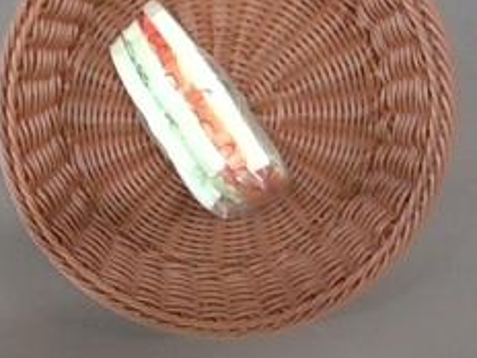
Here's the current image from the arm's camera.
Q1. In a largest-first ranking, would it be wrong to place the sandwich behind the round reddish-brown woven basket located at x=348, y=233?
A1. no

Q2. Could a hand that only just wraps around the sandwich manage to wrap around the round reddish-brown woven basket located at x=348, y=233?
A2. no

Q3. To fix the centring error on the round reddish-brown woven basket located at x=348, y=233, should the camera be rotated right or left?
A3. right

